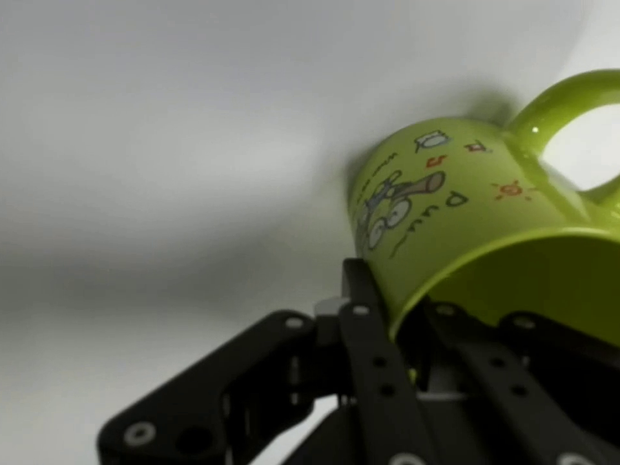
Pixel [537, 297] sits 0.177 m from the camera.
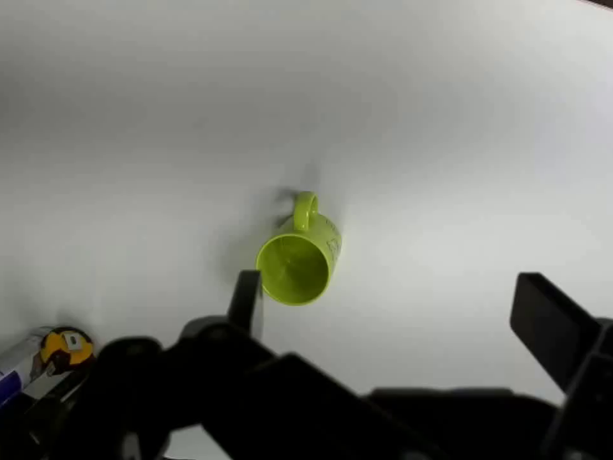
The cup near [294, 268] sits 0.605 m from the camera.
